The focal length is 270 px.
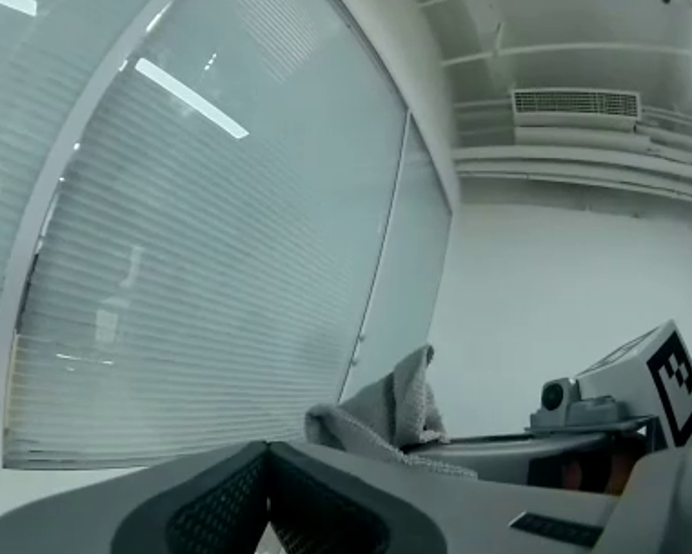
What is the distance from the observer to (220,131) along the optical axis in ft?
1.686

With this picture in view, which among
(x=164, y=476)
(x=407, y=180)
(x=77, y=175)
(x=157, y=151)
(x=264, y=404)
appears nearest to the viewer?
(x=164, y=476)

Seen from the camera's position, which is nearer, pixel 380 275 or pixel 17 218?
pixel 17 218

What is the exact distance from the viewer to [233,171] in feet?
1.808

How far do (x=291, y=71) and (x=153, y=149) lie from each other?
479 mm

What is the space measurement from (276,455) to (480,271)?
84.98 inches

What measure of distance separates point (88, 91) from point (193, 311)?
0.458 meters

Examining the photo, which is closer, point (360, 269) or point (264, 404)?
point (264, 404)

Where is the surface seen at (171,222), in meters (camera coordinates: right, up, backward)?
(-0.319, 0.113, -0.443)

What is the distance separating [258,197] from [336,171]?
0.338 meters

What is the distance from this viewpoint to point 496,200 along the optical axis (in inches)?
84.96

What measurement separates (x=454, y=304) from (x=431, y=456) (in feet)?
6.566

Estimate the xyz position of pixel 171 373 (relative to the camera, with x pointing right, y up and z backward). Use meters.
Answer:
(-0.349, -0.197, -0.458)

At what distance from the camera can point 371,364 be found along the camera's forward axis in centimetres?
122.1

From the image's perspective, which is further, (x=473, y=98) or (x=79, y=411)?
(x=473, y=98)

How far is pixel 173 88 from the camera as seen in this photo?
0.411m

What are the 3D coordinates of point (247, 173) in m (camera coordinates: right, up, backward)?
(-0.212, 0.243, -0.586)

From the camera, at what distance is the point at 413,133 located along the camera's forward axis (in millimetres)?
1415

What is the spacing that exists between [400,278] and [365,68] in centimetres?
92.7

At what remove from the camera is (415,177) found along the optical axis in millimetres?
1451

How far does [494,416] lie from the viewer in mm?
1621

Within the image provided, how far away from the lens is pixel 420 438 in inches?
4.61

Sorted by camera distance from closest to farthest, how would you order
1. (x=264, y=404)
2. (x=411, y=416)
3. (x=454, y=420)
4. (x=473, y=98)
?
(x=411, y=416)
(x=264, y=404)
(x=454, y=420)
(x=473, y=98)
